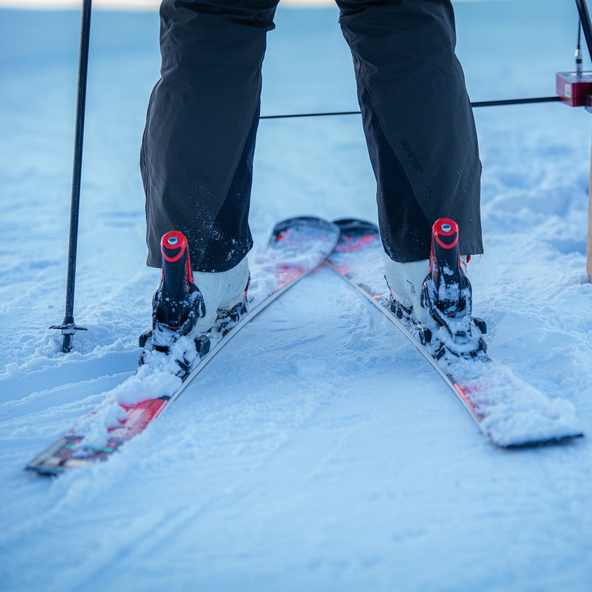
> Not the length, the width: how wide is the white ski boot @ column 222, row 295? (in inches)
4.2 inches
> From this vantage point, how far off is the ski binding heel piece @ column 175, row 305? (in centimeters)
159.5 centimeters
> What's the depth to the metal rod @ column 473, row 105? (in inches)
81.0 inches
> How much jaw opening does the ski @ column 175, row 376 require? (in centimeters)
10.1 centimeters
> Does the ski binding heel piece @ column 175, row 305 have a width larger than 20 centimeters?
No
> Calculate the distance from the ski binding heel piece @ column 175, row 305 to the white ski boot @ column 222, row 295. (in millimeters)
161 millimeters
